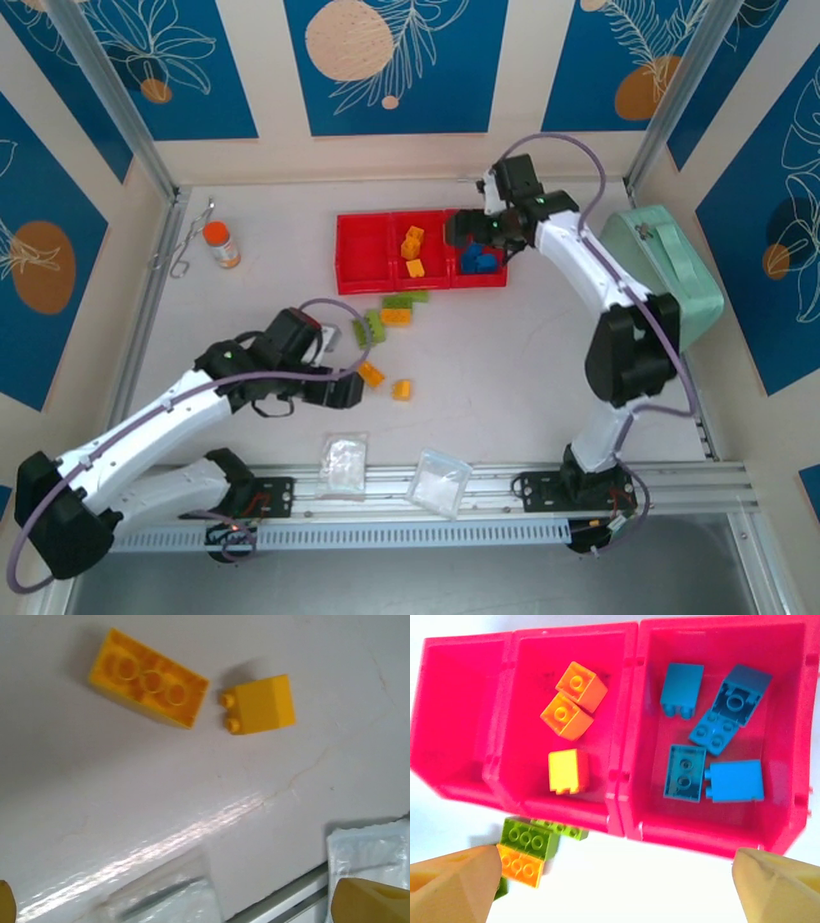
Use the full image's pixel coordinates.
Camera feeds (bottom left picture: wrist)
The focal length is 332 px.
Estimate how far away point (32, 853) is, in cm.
19.0
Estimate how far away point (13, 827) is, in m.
0.186
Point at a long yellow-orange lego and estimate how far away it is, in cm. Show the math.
Location: (148, 677)
Edge pixels: (98, 655), (198, 709)
Size in the image = sqrt((198 - 98)^2 + (709 - 655)^2) = 114 px
True size ≈ 6.3 cm
Depth = focal length * true size / size in the image = 332 * 6.3 / 114 = 18.3 cm
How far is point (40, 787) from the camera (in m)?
0.189
